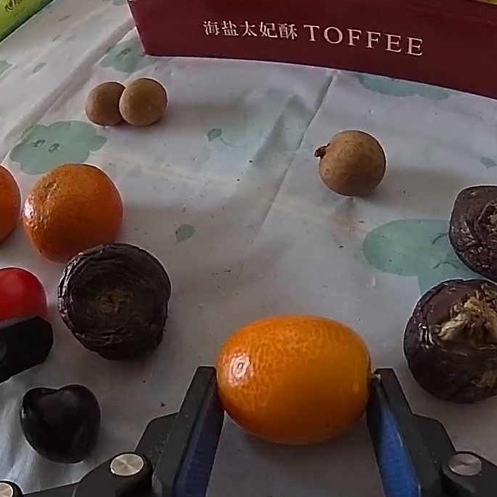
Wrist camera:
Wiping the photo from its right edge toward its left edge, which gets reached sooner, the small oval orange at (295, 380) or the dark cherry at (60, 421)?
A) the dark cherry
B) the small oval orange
B
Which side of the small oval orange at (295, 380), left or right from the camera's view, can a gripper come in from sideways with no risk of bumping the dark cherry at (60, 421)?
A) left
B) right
B
